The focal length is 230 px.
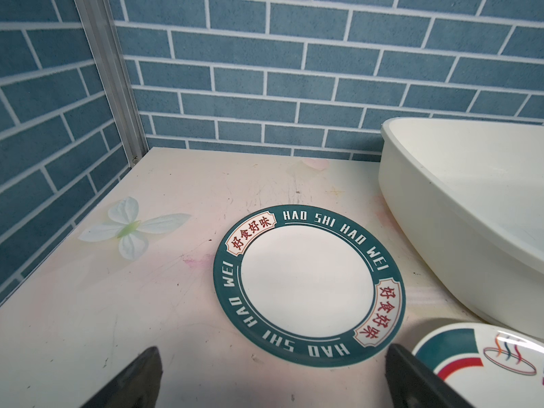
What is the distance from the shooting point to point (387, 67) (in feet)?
1.313

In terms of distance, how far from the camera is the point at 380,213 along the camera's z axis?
33.0cm

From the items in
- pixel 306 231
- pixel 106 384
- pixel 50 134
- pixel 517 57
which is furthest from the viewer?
pixel 517 57

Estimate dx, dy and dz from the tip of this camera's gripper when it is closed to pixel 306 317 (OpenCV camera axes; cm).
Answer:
(3.2, 3.7, 10.8)

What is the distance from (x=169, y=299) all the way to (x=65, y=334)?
0.259ft

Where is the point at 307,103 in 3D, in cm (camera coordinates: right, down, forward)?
(6.5, -17.0, 43.4)

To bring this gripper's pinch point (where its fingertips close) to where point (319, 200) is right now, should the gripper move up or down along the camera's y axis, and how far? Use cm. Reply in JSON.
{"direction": "up", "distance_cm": 6.1}

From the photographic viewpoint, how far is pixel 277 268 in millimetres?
240

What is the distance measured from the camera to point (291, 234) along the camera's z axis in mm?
277

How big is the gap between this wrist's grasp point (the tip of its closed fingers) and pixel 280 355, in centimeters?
8.3

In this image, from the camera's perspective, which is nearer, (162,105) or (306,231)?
(306,231)

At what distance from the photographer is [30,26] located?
0.291 meters

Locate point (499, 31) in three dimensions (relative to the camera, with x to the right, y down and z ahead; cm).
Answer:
(35.0, -24.6, 37.5)

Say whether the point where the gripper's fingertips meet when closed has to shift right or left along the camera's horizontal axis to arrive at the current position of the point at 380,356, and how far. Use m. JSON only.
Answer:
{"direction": "right", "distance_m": 0.090}

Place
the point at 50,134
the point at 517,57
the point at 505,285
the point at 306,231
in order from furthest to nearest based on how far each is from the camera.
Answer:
1. the point at 517,57
2. the point at 50,134
3. the point at 306,231
4. the point at 505,285

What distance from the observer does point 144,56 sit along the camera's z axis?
0.391 meters

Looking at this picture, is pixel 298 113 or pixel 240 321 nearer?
pixel 240 321

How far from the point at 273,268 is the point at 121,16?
0.415 m

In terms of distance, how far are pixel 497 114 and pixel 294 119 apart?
1.237 feet

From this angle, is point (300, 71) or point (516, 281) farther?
point (300, 71)

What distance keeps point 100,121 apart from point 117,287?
31.1 cm

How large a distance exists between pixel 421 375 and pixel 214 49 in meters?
0.444

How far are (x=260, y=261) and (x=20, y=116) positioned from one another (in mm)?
325

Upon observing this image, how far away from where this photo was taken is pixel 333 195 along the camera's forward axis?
0.360m

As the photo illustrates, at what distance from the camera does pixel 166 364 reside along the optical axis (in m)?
0.164

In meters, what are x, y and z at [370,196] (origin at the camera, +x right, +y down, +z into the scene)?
(0.155, -0.009, 0.363)

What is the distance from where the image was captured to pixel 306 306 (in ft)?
0.677
